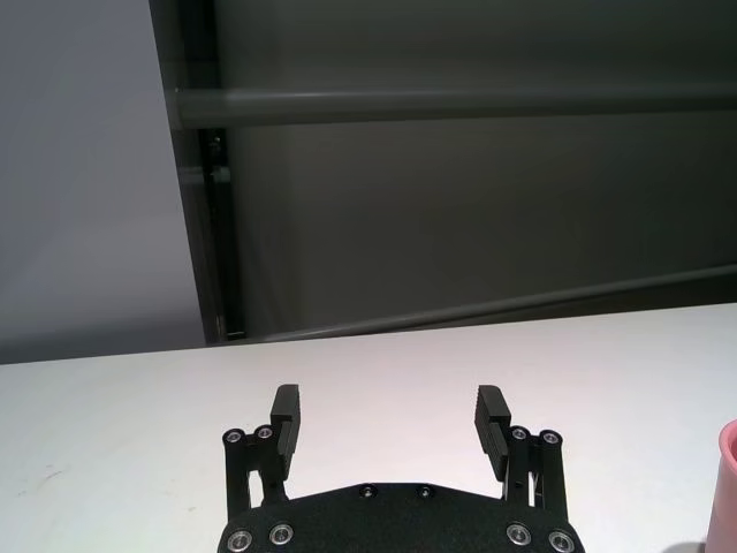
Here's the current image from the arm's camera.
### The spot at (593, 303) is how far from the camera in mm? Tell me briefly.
About 918 mm.

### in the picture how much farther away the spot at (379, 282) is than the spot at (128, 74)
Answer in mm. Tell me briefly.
525 mm, approximately.

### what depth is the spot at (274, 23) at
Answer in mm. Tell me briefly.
Roughly 738 mm.

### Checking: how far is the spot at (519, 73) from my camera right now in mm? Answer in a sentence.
Its depth is about 878 mm.

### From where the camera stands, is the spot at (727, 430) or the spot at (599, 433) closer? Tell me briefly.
The spot at (727, 430).

